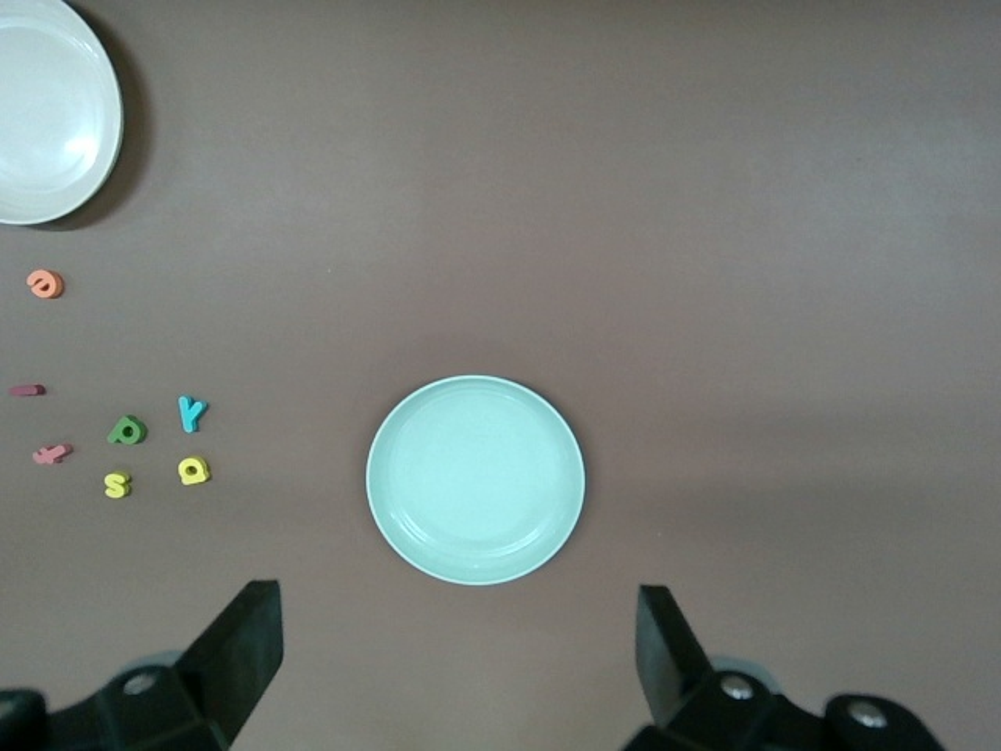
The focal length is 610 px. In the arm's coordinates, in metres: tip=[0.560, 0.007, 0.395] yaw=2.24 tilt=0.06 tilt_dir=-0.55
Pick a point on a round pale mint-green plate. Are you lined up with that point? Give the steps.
Round pale mint-green plate: at (474, 477)
Going straight down, the gripper lands at: (510, 388)
Gap right in the image ~ -0.035 m
Gap up in the image ~ -0.087 m
Image right, in the arm's axes = (cos(yaw), sin(yaw)) = (cos(2.24), sin(2.24)) = (-0.620, 0.784)
Image up, in the arm's axes = (-sin(yaw), cos(yaw)) = (-0.784, -0.620)
Move = gap right * image right + gap up * image up = -0.035 * (-0.620, 0.784) + (-0.087) * (-0.784, -0.620) = (0.090, 0.026) m
New position = tip + move = (0.560, 0.007) + (0.090, 0.026) = (0.650, 0.033) m
Distance to move = sqrt(0.090**2 + 0.026**2) = 0.094 m
Lined up (within 0.02 m)? 0.094 >= 0.02, so no
